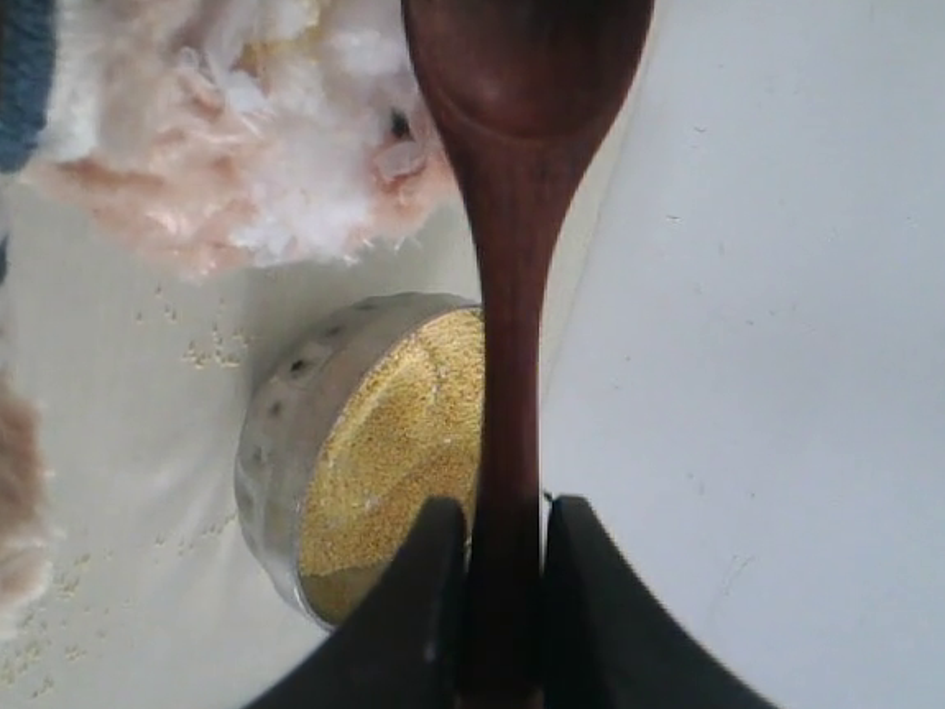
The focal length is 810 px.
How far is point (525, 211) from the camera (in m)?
0.11
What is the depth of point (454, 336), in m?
0.33
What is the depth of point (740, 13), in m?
0.47
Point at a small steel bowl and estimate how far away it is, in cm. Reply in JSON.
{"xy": [299, 403], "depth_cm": 27.3}
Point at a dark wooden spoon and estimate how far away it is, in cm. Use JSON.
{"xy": [525, 63], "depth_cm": 11.1}
